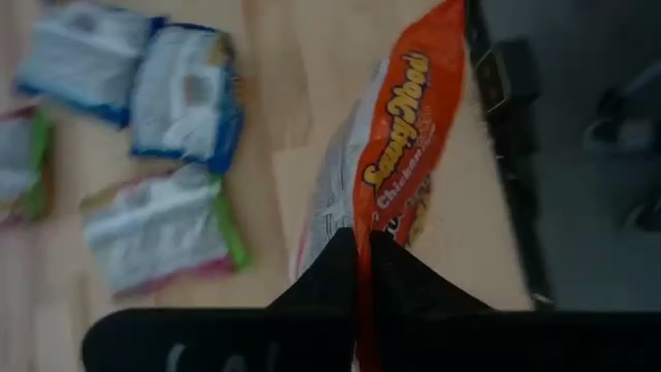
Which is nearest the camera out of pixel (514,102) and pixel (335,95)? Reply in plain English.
Pixel (514,102), by the look of it.
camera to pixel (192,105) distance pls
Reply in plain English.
Looks like 0.300 metres.
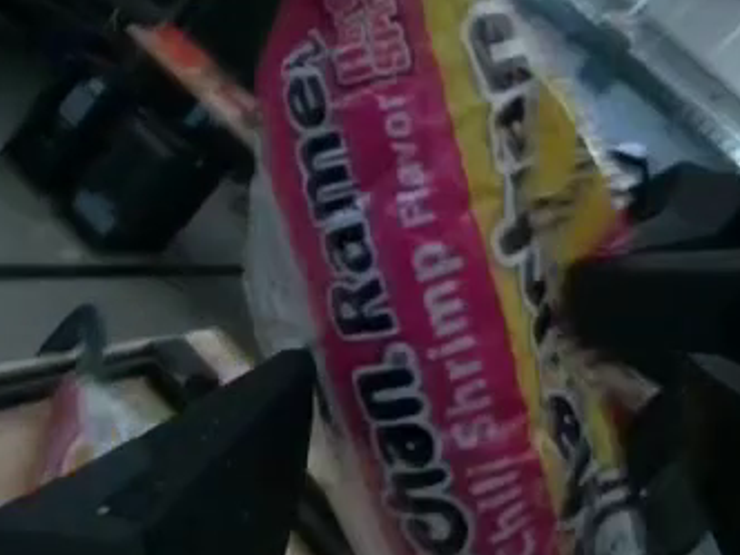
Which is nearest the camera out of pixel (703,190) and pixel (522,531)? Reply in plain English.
Pixel (522,531), by the look of it.
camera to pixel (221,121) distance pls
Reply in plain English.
Looks like 3.067 metres.
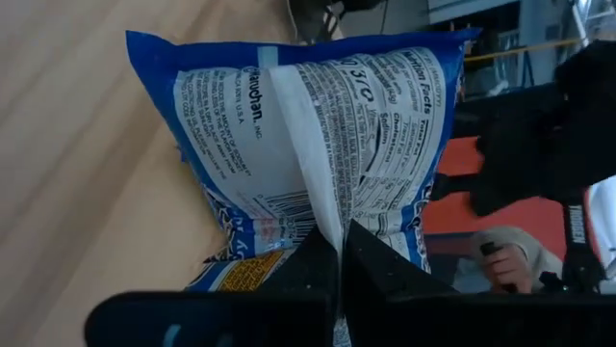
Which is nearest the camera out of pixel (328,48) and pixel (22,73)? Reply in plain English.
Pixel (328,48), by the look of it.
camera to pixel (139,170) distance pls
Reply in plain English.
Looks like 0.270 metres.
